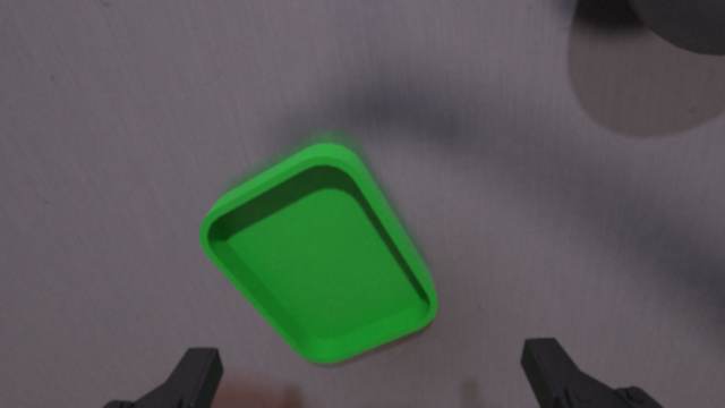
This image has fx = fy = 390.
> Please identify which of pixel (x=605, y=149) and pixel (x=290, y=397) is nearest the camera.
pixel (x=605, y=149)
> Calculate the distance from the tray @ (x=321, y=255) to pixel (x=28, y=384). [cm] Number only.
25.8
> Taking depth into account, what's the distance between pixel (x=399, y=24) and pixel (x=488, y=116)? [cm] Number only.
6.3
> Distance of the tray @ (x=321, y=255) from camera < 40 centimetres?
Yes.
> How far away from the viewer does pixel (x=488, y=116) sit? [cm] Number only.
19.7
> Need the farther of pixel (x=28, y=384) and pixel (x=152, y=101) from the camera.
pixel (x=28, y=384)
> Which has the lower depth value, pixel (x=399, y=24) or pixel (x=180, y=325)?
pixel (x=399, y=24)
